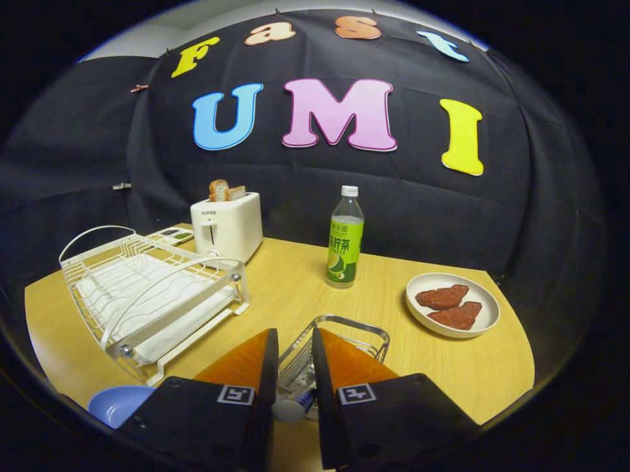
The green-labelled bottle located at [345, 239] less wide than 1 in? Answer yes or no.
No.
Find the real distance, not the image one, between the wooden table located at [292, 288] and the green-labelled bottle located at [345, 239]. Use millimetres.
147 mm.
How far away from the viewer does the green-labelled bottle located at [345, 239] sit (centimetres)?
35.2 cm.
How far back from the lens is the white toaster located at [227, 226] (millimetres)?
410 mm.
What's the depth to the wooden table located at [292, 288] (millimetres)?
400 mm.
